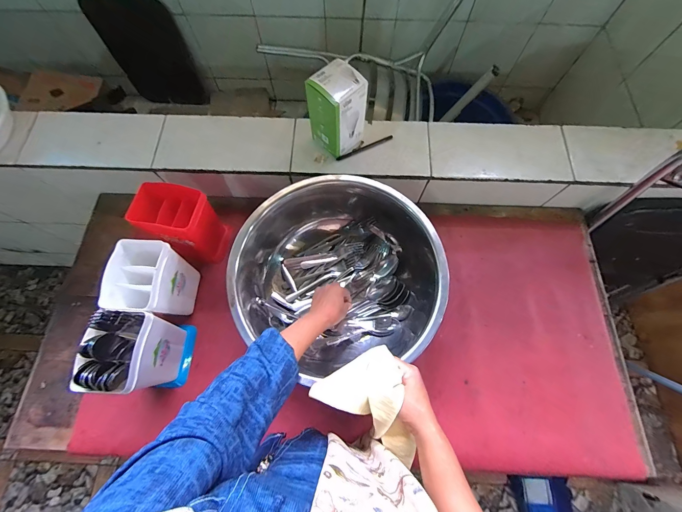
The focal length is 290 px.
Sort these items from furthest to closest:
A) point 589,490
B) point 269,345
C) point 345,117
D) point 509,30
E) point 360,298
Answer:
point 509,30 > point 589,490 > point 360,298 > point 345,117 > point 269,345

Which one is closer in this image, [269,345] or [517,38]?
[269,345]

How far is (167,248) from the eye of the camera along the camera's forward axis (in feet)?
1.691

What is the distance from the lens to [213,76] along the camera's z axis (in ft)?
5.087

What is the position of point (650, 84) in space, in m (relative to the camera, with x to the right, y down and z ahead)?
(1.103, -0.611, 1.040)

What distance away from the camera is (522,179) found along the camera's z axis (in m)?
0.624

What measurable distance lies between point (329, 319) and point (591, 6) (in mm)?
1735

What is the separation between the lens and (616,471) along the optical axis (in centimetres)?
51.5

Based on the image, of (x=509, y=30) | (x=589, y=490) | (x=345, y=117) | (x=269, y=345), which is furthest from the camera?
(x=509, y=30)

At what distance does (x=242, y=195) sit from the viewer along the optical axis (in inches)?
29.16

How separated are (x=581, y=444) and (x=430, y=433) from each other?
0.374 meters

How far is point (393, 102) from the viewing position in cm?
123.9

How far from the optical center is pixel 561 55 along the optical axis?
1390 mm

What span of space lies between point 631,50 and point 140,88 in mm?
2215

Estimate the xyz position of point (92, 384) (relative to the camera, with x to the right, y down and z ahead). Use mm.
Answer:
(-352, 181, 413)

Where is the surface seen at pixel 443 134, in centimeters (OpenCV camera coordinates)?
(23.1, -27.4, 65.6)

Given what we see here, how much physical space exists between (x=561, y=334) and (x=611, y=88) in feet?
4.064

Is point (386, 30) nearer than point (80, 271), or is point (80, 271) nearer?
point (80, 271)

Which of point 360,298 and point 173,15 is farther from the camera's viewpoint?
point 173,15

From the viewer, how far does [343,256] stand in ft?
2.142

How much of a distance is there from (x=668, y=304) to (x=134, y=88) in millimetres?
2693

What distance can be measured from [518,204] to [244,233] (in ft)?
2.095

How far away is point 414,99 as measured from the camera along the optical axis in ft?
4.212
